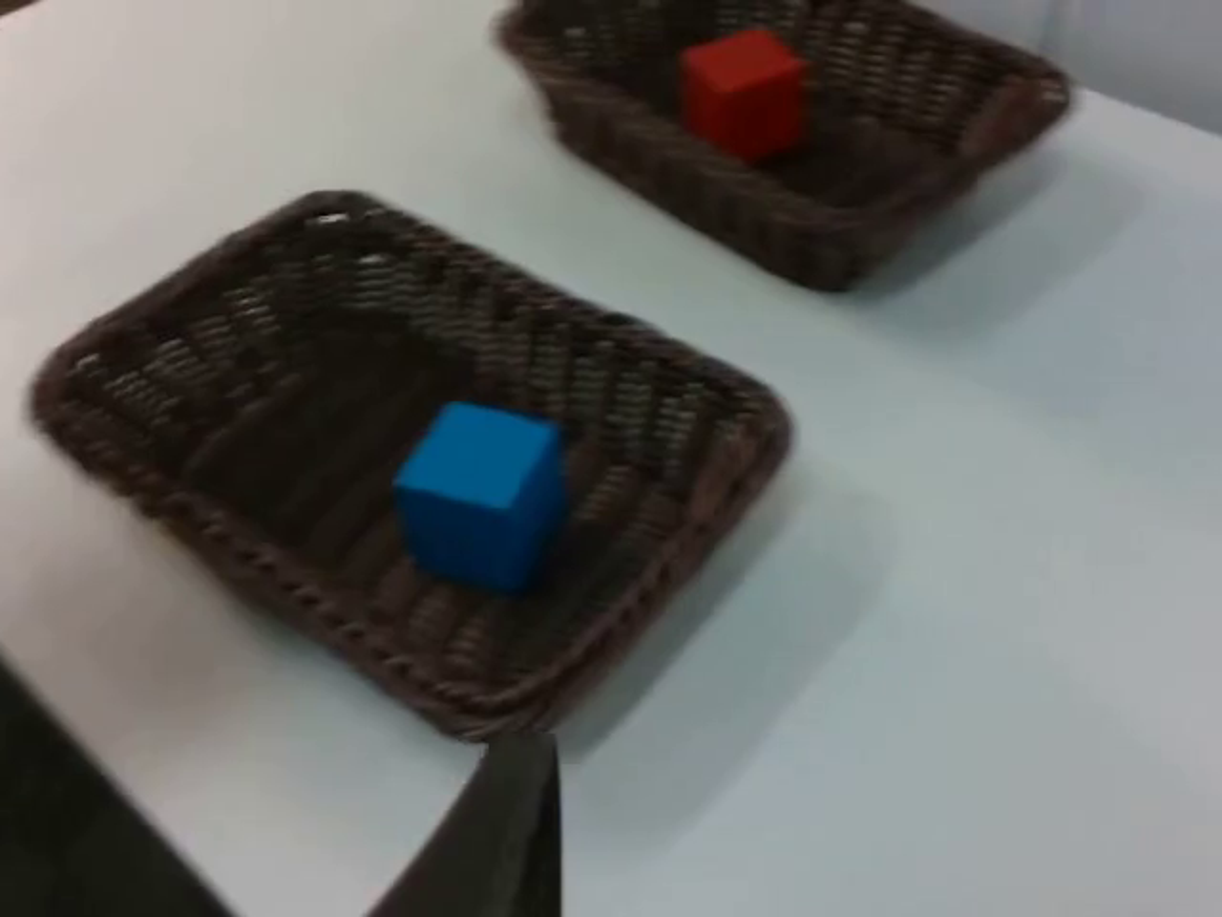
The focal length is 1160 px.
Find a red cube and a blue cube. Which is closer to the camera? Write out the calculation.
Red cube: at (745, 81), depth ≈ 62.0 cm
Blue cube: at (482, 505), depth ≈ 43.5 cm
Comparison: 43.5 < 62.0
Closer to the camera: blue cube
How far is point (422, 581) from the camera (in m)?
0.478
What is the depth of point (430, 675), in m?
0.391
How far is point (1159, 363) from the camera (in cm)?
56.5
